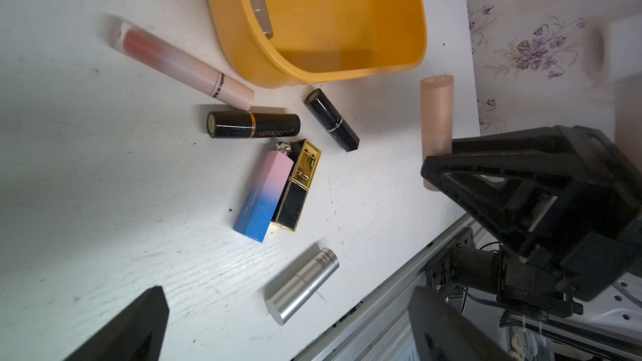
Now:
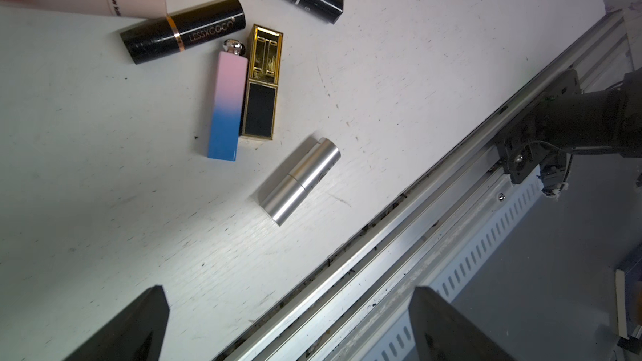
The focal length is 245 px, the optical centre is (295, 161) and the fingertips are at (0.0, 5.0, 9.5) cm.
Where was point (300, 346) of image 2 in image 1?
out of view
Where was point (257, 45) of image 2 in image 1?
[303, 154]
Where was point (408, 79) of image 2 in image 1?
[382, 205]
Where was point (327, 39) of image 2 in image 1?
[339, 160]
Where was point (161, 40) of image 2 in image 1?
[241, 128]
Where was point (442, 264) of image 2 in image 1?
out of view
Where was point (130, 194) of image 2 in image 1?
[156, 249]
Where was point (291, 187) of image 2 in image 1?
[298, 289]
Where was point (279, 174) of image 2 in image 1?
[290, 271]
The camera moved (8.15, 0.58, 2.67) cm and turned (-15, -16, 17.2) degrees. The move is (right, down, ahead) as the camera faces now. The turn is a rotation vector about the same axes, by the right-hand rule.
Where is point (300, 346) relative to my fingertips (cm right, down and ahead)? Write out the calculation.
In image 1: out of view, so can't triangulate
Depth by eye ≈ 21.4 cm
Right of the camera ≈ 0.4 cm
Down from the camera ≈ 15.2 cm
From the fingertips = (right, down, depth) - fingertips = (0.4, 15.2, 21.4) - (0.0, 5.0, 9.5) = (0.4, 10.2, 11.9) cm
If I closed now, would that point be between the fingertips? no
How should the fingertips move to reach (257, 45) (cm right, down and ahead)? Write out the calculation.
In image 1: (303, 154)
Lens distortion: small
With the camera's turn undone = (303, 154) rotated by (15, 16, -17.2) degrees = (362, 73)
Disparity in x = 362 - 257 = 105 px
Pixels from centre = 362 - 295 = 67 px
Depth = (focal length * move right - pixels from centre * move ahead) / disparity = (245 * 8.15 - 67 * 2.67) / 105 = (1996.75 - 178.89) / 105 = 1817.86 / 105 = 17.3 cm
Right of the camera ≈ -2.7 cm
Down from the camera ≈ -7.7 cm
From the fingertips = (right, down, depth) - fingertips = (-2.7, -7.7, 17.3) - (0.0, 5.0, 9.5) = (-2.7, -12.7, 7.8) cm
If I closed now, would that point be between the fingertips? no
